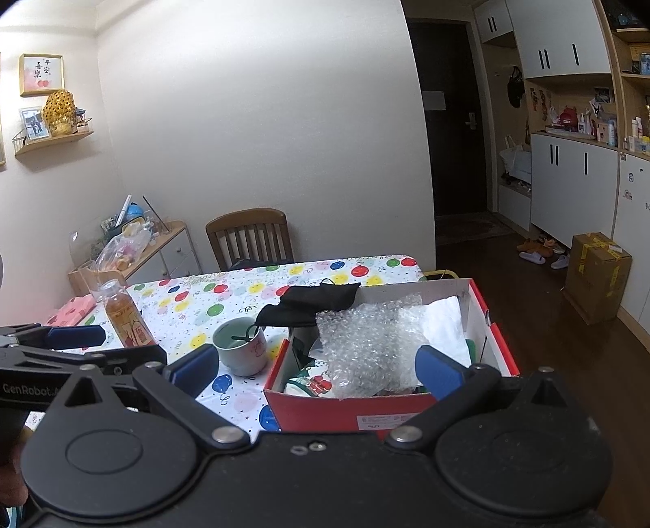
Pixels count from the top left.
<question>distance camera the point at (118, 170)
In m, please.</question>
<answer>1.312 m</answer>
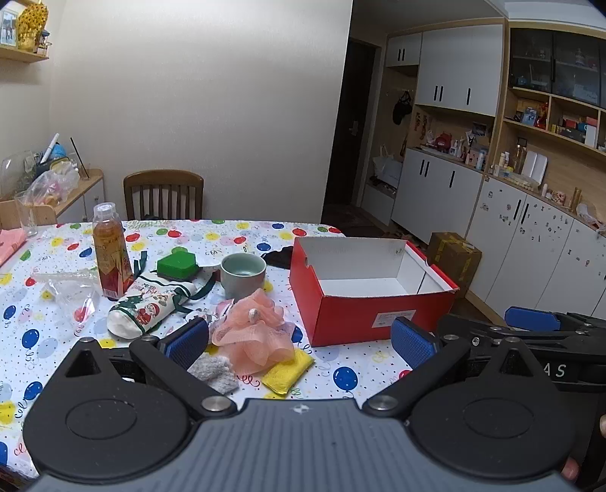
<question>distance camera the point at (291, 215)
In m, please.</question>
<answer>1.643 m</answer>
